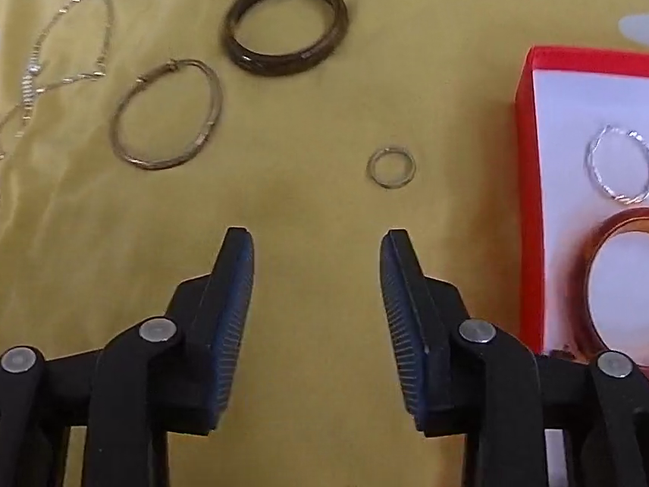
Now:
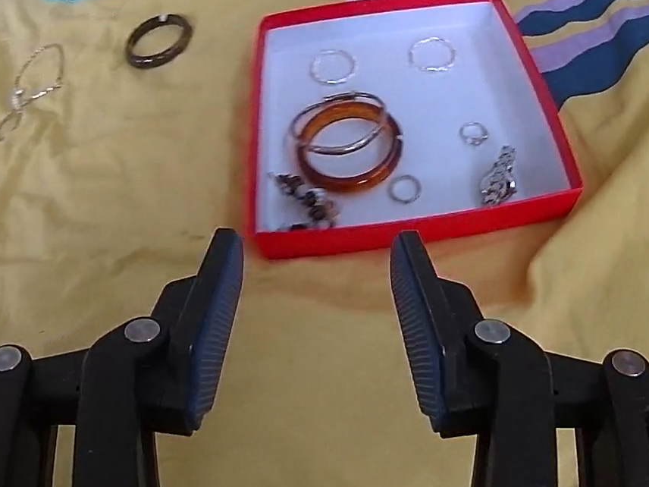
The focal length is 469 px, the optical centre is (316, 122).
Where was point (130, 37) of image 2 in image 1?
[233, 6]
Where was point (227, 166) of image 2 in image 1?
hidden
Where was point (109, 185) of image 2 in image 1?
hidden
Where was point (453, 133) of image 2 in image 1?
out of view
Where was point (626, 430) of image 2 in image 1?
on the gripper
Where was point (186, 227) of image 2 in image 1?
[356, 485]
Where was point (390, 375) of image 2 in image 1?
out of view
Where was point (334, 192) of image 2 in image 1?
hidden
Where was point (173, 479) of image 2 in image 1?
out of view
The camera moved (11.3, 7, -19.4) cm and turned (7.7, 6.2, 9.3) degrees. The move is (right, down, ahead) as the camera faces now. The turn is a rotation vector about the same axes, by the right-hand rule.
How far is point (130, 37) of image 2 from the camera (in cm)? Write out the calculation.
Match in image 1: (233, 6)
Lens distortion: too large to triangulate
Depth ≈ 47.8 cm
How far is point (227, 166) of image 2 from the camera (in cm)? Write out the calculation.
Match in image 1: hidden, so can't triangulate
Depth ≈ 33.9 cm
